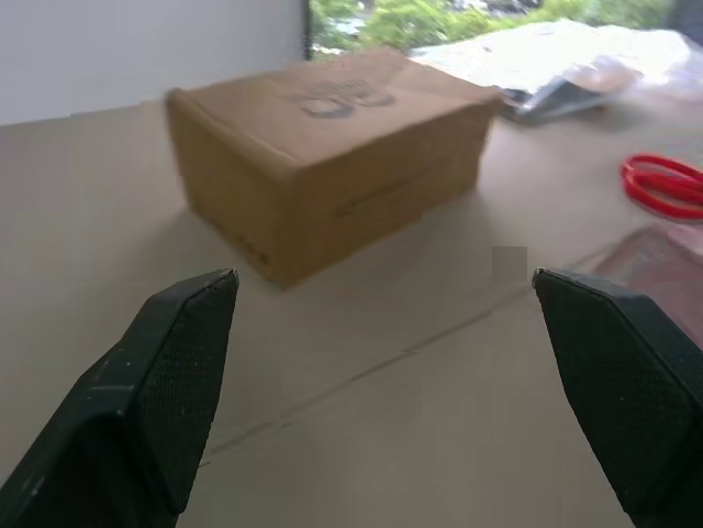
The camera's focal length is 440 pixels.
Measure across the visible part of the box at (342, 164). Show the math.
Real span: about 23.3 cm
Opposite edges: (187, 198), (487, 133)
Span in pixels = sqrt((487 - 187)^2 + (198 - 133)^2) = 307 px
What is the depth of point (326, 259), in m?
0.287
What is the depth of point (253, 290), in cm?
27.6
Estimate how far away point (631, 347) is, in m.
0.067
